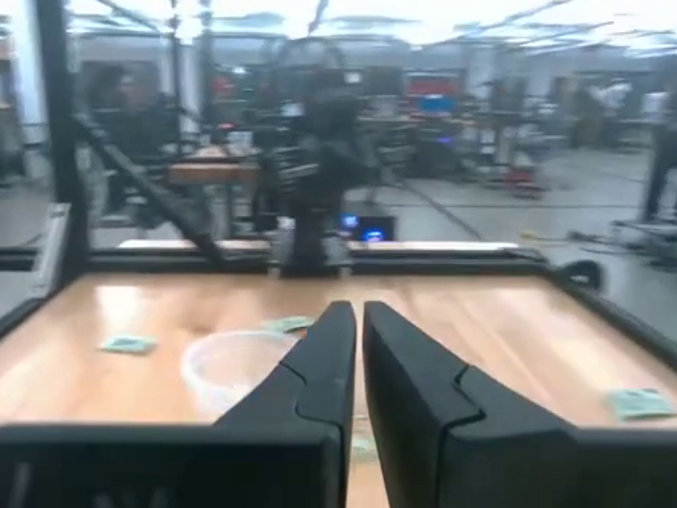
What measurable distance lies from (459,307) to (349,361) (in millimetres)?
612

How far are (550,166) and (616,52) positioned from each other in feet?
3.865

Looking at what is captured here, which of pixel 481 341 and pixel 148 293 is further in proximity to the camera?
pixel 148 293

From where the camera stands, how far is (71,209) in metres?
0.705

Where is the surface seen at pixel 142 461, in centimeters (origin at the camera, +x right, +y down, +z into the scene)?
(-1.4, 1.5, 3.5)

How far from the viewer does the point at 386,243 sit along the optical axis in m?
0.911

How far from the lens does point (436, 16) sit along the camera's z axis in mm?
4886

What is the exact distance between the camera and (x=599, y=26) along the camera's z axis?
4.823 meters

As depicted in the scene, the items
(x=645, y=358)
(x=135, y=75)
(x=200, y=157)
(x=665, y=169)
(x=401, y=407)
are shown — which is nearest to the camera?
(x=401, y=407)

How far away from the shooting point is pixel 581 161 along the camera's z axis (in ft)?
17.038

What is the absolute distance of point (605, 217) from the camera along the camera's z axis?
14.466 feet

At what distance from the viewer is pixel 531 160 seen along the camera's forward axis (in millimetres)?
5262

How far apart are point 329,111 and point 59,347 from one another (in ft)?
1.337

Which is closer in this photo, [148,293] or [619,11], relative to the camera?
[148,293]

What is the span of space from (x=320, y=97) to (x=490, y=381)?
0.596 m

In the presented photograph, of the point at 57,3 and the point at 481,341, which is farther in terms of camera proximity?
the point at 57,3

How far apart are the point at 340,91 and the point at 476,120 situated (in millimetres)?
4971

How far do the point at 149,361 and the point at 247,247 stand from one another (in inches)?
14.36

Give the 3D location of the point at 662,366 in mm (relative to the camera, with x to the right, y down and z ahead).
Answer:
(335, 116, 539)

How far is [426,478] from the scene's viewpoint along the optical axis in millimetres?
62

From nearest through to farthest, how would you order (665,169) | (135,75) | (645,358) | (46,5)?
(645,358)
(46,5)
(135,75)
(665,169)

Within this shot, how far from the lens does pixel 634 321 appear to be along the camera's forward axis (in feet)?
1.984

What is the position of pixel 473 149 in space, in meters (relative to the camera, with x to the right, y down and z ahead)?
(1.404, -1.095, 5.309)
